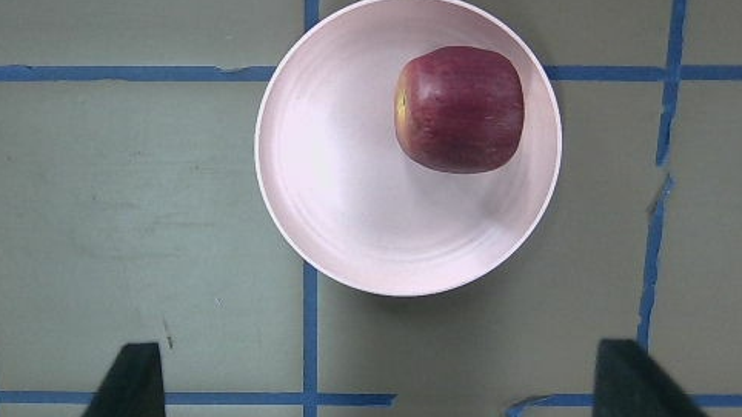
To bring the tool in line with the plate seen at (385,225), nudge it right.
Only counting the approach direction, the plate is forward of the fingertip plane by thirty-three centimetres.
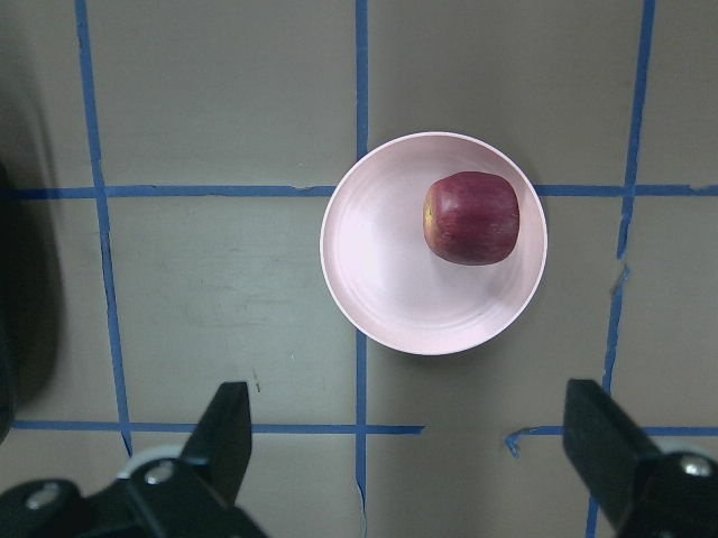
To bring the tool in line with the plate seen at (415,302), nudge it right.
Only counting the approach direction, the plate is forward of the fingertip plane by thirty-two centimetres.
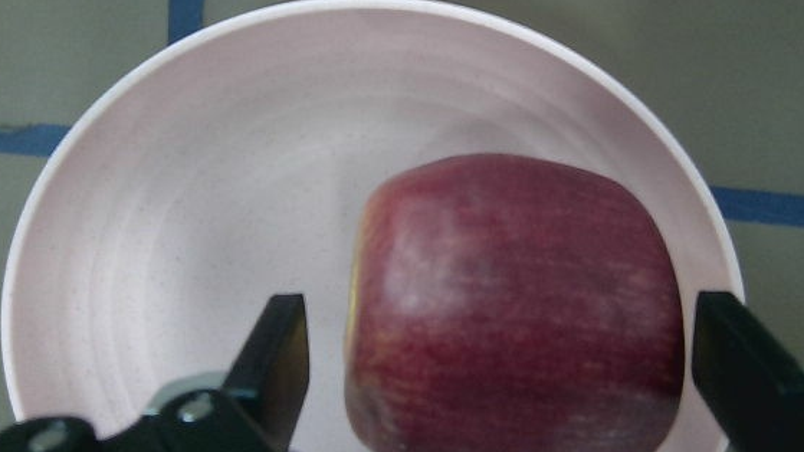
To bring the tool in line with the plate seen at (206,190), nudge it left.
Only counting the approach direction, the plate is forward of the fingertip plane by three centimetres.
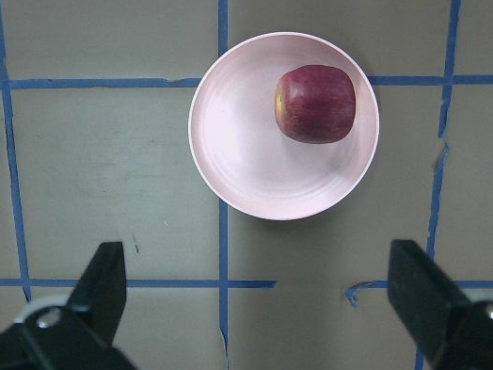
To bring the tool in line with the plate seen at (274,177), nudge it right.
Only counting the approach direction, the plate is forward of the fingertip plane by thirty-two centimetres.
